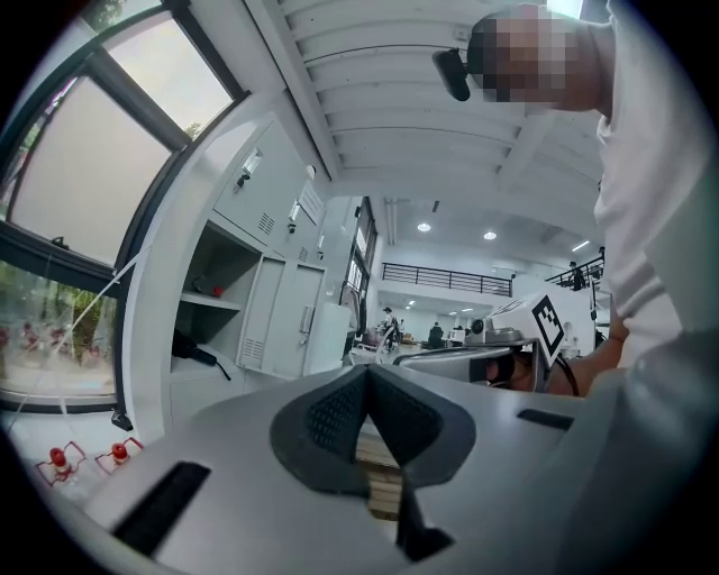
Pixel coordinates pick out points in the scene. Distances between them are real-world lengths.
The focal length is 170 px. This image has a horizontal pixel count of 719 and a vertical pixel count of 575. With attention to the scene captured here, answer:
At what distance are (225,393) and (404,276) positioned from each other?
5113 mm

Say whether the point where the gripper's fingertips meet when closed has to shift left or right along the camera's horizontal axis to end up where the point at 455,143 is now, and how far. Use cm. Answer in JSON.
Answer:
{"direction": "right", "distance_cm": 92.0}

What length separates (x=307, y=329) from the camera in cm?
59.1

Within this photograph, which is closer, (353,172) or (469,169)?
(469,169)

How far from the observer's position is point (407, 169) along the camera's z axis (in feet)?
5.676

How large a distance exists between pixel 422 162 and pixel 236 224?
1.955 meters

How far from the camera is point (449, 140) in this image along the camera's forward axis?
1.244 meters

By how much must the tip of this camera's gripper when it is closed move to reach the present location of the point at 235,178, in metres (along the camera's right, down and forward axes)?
(-0.403, -0.391, 0.299)

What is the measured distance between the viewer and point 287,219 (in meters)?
0.697

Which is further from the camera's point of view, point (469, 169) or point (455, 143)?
point (469, 169)

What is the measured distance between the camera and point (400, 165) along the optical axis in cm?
171.3

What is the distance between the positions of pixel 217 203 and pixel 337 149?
1.850 meters

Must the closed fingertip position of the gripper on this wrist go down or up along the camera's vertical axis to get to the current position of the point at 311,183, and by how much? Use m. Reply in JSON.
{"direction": "up", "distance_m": 0.598}

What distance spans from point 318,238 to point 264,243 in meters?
0.434

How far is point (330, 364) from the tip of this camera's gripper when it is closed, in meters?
1.440

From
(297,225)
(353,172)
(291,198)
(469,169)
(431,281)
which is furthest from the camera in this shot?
(431,281)

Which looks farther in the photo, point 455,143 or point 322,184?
point 322,184

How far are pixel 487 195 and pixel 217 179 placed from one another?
7.597ft

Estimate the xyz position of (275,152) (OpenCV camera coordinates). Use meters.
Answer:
(-0.337, -0.528, 0.530)

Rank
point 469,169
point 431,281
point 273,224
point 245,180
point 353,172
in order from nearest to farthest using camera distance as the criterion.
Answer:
point 245,180, point 273,224, point 469,169, point 353,172, point 431,281

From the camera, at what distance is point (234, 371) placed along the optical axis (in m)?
0.496

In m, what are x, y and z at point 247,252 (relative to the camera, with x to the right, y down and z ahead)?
(-0.488, -0.141, 0.647)

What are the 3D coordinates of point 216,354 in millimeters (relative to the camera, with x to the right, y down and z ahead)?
(-584, 282, 535)

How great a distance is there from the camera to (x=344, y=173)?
1928mm

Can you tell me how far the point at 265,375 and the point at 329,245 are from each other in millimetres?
878

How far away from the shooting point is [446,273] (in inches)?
196.41

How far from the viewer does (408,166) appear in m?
1.699
